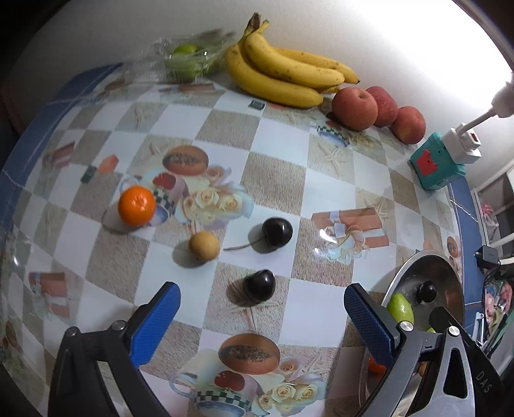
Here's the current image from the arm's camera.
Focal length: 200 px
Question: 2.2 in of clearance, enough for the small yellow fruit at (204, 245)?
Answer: yes

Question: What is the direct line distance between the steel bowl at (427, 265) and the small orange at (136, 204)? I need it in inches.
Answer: ~13.1 in

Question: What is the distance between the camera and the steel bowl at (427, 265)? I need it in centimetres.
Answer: ~18.4 cm

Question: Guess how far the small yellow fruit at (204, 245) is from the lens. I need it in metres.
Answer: ~0.149 m

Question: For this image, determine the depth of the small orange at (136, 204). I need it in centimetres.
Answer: ~14.3 cm

